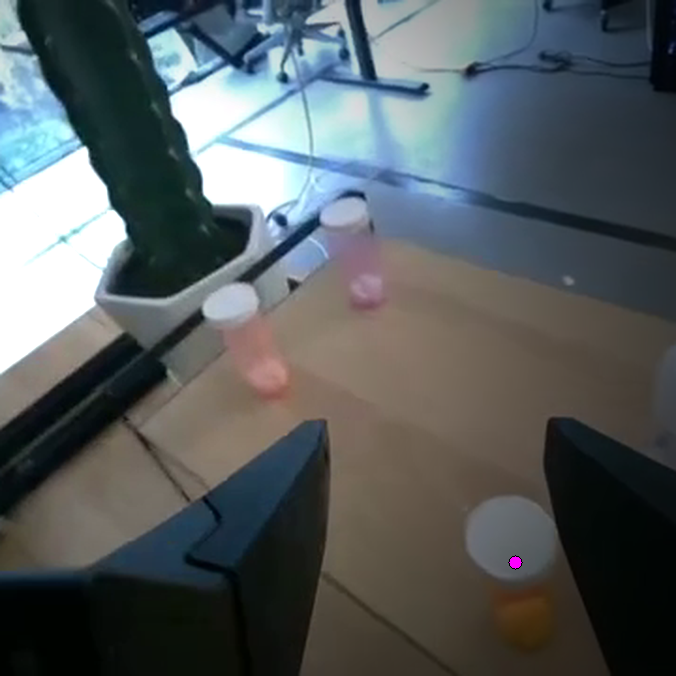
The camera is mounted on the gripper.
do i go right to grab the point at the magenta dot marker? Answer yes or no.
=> Yes.
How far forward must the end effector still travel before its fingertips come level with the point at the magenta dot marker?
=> 4.4cm.
